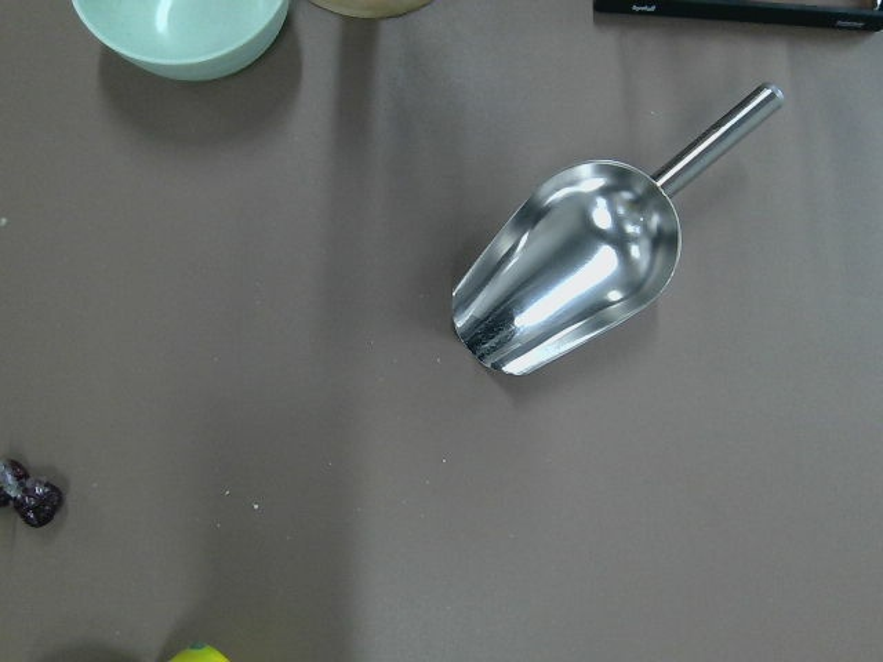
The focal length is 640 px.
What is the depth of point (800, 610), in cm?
38.9
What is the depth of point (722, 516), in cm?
39.7
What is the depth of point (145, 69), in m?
0.432
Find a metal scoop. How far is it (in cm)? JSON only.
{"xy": [587, 251], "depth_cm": 39.7}
